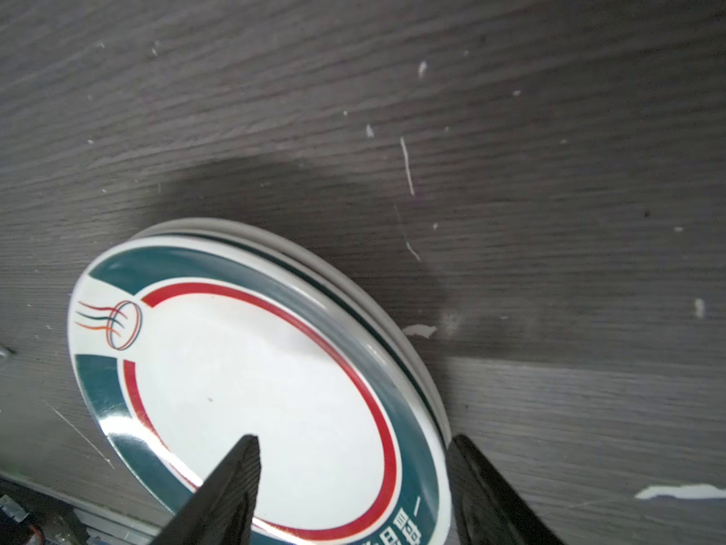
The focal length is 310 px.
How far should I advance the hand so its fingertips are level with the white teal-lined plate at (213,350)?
about 0.039 metres
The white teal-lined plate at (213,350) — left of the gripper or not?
yes
